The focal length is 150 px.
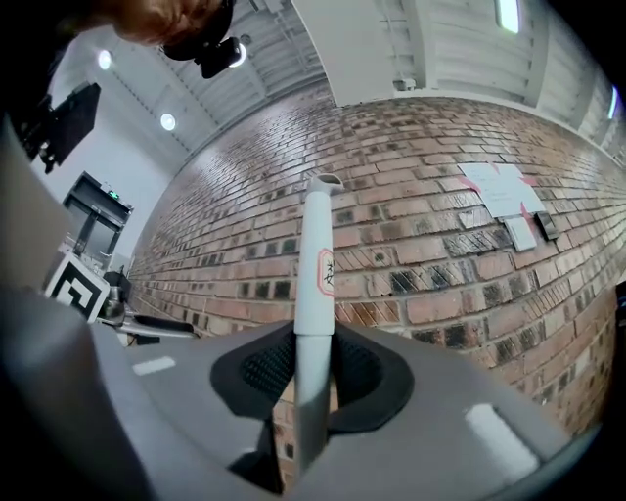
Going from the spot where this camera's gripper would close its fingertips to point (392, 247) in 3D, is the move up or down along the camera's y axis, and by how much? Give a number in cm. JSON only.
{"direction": "up", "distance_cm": 5.5}

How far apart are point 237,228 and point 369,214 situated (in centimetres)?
48.9

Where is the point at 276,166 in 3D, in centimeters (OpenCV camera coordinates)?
(-19.3, -39.0, 65.0)

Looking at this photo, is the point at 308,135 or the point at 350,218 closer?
the point at 350,218

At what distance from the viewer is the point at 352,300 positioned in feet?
0.963

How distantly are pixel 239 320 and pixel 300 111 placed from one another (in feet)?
5.109

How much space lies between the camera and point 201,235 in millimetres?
660

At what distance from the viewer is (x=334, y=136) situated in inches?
23.64

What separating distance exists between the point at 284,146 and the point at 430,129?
73.5 cm

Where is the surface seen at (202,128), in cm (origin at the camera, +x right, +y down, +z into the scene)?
(-330.1, -347.3, 297.1)

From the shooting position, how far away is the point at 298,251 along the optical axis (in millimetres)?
393

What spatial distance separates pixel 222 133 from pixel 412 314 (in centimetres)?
424.3

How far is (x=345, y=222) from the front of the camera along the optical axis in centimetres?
37.8

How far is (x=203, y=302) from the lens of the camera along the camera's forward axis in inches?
17.78

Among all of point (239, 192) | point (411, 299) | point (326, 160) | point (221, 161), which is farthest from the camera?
point (221, 161)

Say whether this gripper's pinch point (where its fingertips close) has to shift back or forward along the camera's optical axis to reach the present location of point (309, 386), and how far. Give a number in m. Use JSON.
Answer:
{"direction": "back", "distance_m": 0.027}

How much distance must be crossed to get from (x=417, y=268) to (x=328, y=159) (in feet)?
1.608

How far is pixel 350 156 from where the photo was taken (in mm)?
493

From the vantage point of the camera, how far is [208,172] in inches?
46.43

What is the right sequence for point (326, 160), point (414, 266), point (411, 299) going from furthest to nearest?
point (326, 160) → point (414, 266) → point (411, 299)

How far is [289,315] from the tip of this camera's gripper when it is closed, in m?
0.251

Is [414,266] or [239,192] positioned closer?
[414,266]

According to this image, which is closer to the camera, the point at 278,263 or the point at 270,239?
the point at 278,263

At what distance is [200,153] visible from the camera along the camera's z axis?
8.703 ft

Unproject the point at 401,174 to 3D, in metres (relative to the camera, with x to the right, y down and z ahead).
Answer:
(0.254, -0.218, 0.381)

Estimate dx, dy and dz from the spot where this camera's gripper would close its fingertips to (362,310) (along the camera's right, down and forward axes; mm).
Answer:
(100, 74, 172)

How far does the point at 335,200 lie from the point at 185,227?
1043mm
